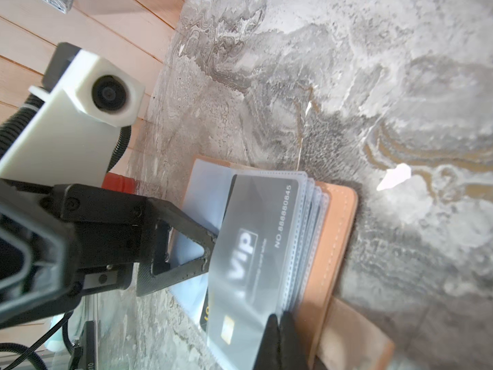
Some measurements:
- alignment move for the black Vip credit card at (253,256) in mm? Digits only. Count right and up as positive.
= -11, 11
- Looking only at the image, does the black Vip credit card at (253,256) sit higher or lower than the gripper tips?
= higher
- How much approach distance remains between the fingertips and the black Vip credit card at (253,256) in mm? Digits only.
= 27
